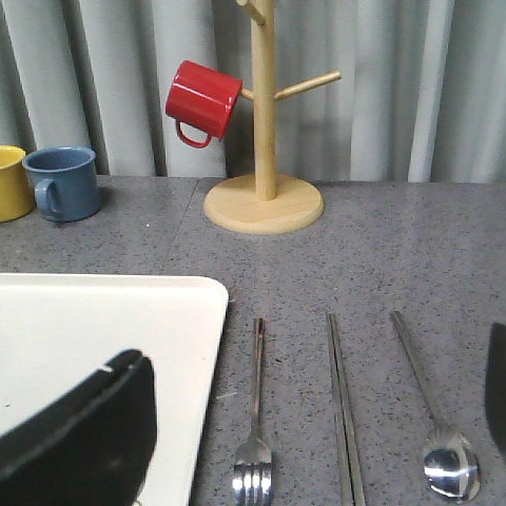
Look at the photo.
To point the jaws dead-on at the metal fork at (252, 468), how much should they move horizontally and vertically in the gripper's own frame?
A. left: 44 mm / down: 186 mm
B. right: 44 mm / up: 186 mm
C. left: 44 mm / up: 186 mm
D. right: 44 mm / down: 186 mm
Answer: A
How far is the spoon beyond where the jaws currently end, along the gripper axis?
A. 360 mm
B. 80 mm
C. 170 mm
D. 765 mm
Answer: C
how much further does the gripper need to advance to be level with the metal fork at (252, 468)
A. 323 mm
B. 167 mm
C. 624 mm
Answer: B
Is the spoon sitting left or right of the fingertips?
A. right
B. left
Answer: A
